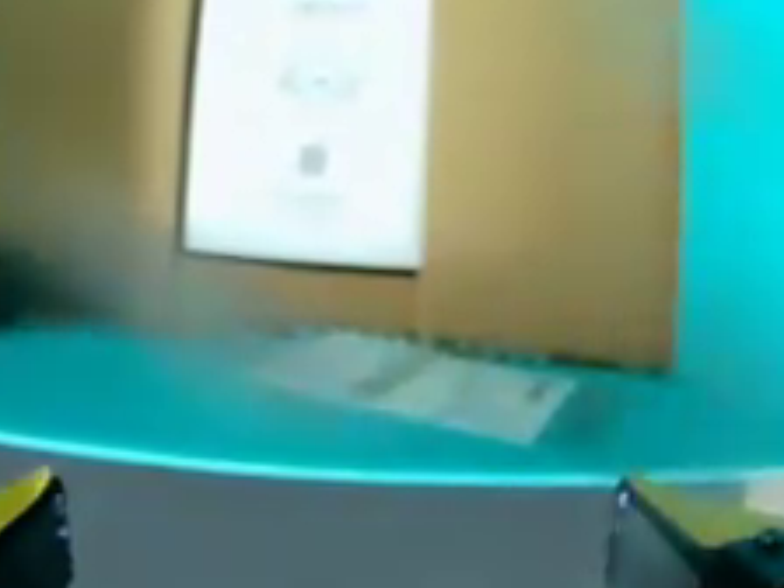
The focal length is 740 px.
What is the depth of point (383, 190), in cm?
34.4
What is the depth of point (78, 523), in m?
0.348
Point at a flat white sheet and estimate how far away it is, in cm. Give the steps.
Pixel: (313, 96)
Edge pixels: (194, 90), (428, 102)
Apparent size = sqrt((428 - 194)^2 + (102 - 90)^2) = 234 px
Actual size: about 11.1 cm
Distance = focal length * actual size / apparent size = 740 * 11.1 / 234 = 35.1 cm
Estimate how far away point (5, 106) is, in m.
0.340
